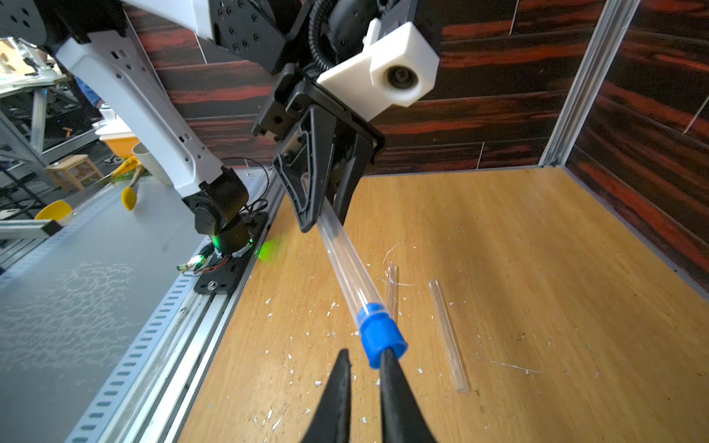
**Question:** How big is the sideways gap from the hand to the blue stopper, and which way? Tell me briefly.
**Answer:** Approximately 0.7 cm to the right.

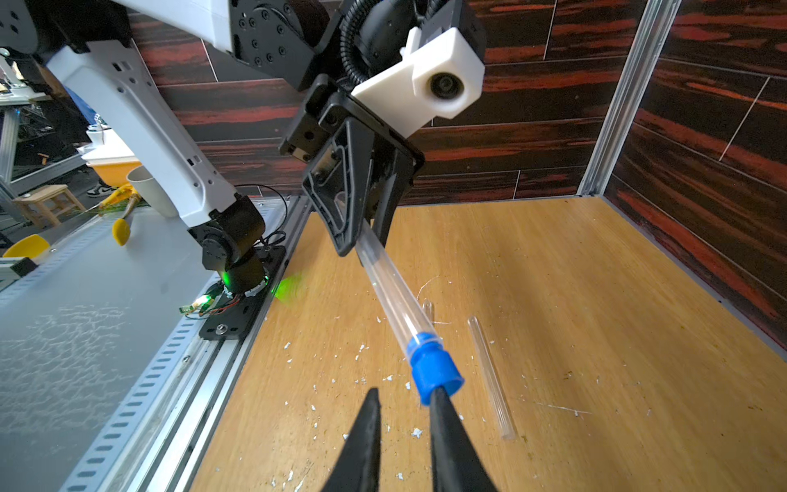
**Question:** How big is the sideways gap from the hand to the blue stopper, and which way? Tell me briefly.
**Answer:** Approximately 1.2 cm to the right.

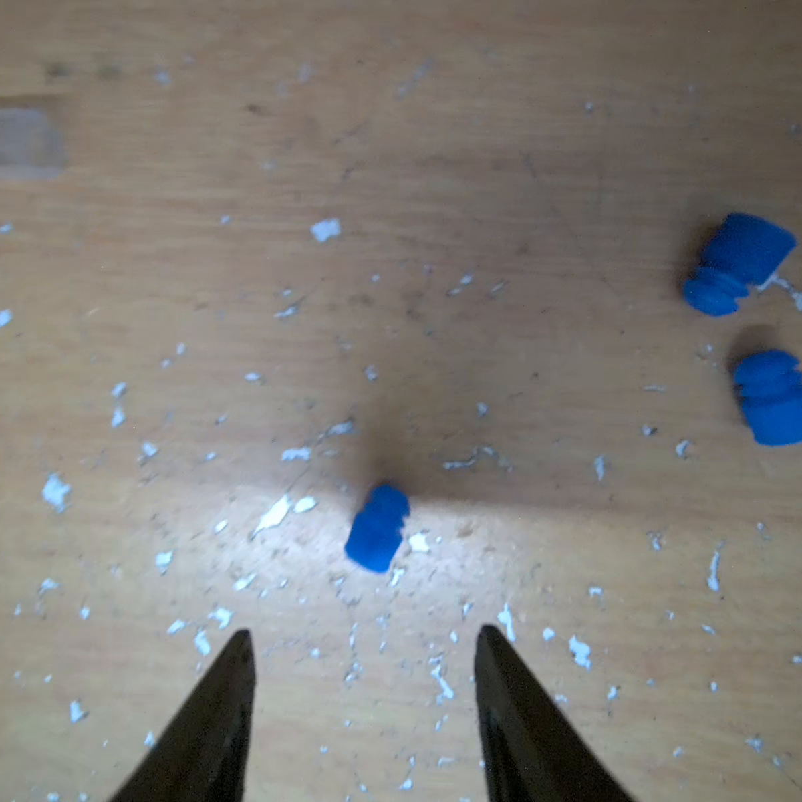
**Question:** How big is the sideways gap from the hand to the blue stopper, and which way? Tell me briefly.
**Answer:** Approximately 0.5 cm to the right.

